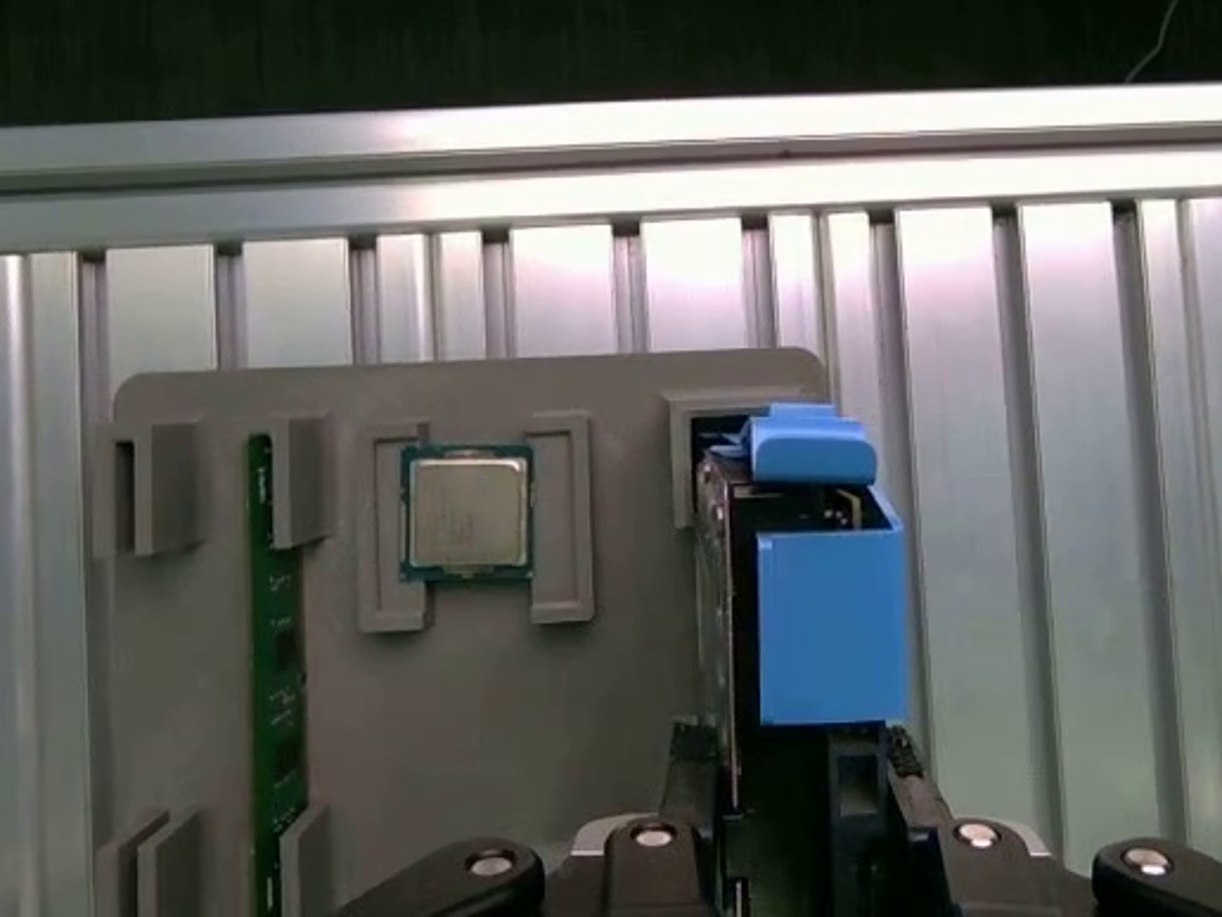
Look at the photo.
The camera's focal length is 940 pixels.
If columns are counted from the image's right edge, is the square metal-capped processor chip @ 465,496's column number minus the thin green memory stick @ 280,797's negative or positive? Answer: Negative.
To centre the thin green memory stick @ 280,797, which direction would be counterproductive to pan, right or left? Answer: Right.
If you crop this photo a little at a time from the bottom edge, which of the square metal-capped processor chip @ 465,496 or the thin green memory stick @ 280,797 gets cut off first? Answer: The thin green memory stick.
